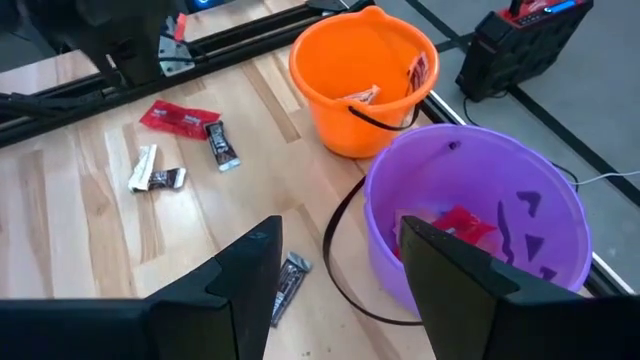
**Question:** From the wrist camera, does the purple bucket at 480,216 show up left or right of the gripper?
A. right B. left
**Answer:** A.

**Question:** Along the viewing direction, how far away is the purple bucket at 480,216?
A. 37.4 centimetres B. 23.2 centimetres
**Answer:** A.

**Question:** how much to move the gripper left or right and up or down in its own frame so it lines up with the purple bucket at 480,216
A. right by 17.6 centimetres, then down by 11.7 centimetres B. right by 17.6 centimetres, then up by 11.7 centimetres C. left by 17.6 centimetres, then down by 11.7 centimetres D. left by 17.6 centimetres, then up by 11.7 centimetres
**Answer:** A.

